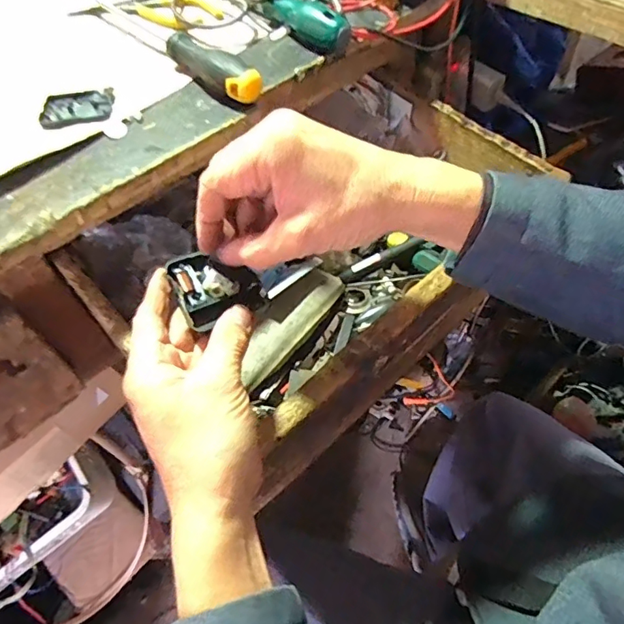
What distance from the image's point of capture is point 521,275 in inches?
12.20

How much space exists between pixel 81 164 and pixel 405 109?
0.344 metres

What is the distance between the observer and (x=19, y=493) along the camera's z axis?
678 millimetres

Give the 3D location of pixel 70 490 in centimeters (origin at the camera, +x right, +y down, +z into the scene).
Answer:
(-35.3, 26.1, 73.1)

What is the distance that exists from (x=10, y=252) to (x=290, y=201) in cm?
18.6

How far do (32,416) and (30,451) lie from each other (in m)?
0.268

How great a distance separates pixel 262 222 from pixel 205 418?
0.139 meters

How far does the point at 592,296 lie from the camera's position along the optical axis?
0.308m

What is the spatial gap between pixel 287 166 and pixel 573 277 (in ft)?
0.603

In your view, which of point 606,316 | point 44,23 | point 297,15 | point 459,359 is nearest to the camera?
point 606,316

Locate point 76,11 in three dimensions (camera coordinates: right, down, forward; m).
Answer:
(-0.222, -0.282, 0.469)

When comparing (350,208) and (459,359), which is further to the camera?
(459,359)

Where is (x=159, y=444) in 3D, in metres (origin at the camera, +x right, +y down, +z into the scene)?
(-0.083, 0.073, 0.273)

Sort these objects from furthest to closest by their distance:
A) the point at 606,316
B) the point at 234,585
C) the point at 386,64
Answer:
the point at 386,64
the point at 606,316
the point at 234,585

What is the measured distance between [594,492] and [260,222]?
1.302 feet

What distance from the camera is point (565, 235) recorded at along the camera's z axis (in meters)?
0.293

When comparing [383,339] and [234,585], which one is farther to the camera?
[383,339]

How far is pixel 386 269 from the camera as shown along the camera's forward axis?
53.2 centimetres

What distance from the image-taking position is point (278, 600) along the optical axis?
0.849 ft

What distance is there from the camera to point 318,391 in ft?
1.143

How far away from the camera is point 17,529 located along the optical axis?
2.367 ft

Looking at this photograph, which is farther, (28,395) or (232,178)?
(28,395)

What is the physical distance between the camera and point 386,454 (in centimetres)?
106.4
